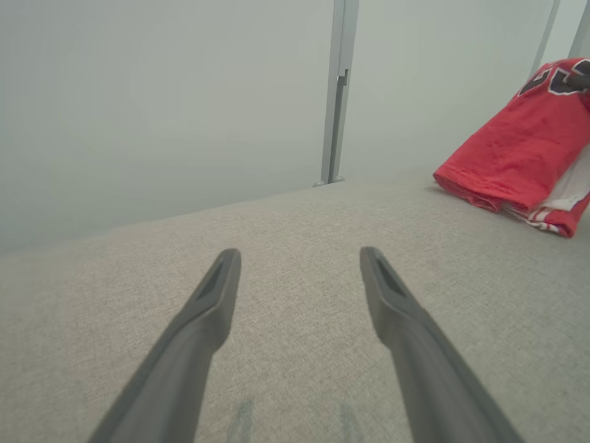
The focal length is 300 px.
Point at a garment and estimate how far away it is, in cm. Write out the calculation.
Position in the image: (503, 171)
Endpoints: (504, 208), (562, 59)
Size in the image = √((562 − 504)² + (208 − 59)²) = 160 px
Real size ≈ 17.8 cm
Distance from the camera = focal length × real size / size in the image = 300 × 17.8 / 160 = 33.4 cm
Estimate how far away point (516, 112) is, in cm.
35.7
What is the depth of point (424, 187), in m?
0.429
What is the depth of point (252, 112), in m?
0.623
